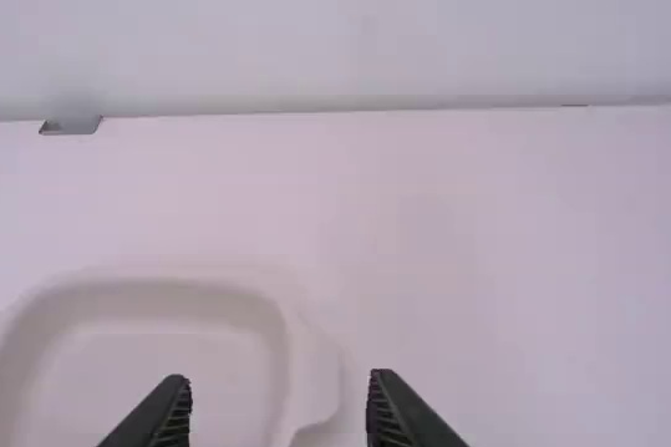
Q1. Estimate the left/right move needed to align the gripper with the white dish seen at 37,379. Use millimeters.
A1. 159 millimetres left

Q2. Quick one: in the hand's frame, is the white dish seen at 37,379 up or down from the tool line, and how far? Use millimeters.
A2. 159 millimetres down

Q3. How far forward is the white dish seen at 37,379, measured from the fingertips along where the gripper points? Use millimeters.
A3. 169 millimetres

